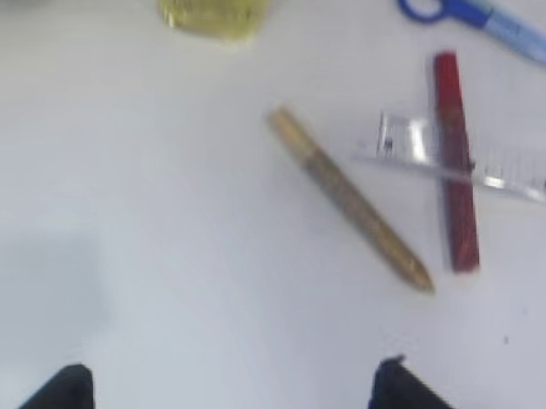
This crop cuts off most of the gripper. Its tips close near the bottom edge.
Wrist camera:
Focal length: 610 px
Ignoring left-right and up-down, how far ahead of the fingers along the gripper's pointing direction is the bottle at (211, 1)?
Roughly 23.4 cm
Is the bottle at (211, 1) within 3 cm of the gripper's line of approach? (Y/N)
N
